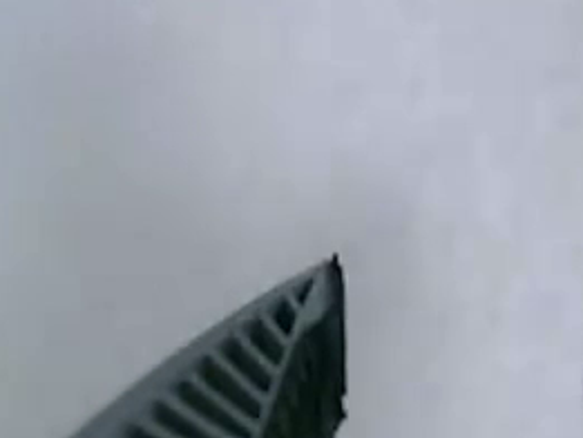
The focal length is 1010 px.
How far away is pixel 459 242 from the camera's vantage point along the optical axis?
208 millimetres

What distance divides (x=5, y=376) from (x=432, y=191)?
96 mm

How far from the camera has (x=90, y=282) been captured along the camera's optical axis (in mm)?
226

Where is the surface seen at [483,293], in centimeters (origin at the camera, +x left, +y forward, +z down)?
(-3.9, 20.3, 1.5)

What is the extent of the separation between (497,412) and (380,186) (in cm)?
5.3

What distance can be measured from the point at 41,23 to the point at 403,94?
0.095 metres

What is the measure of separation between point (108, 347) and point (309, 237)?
0.153ft

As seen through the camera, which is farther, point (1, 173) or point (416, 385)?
point (1, 173)

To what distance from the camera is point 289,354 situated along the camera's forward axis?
0.368 feet

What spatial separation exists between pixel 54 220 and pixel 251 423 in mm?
141

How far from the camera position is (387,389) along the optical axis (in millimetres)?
201

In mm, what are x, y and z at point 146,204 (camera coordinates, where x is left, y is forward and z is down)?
(32, 229, -3)

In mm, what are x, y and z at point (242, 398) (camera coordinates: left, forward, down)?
(5, 106, 18)

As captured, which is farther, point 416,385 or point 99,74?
point 99,74

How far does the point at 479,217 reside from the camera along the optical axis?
0.209m

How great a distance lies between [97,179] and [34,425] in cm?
5.3

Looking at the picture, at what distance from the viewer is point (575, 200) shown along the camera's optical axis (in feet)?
0.673

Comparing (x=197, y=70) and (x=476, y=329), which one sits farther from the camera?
(x=197, y=70)

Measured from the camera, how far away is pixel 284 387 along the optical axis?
109 millimetres

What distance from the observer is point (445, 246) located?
0.684 feet

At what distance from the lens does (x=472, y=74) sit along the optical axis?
22.1 centimetres
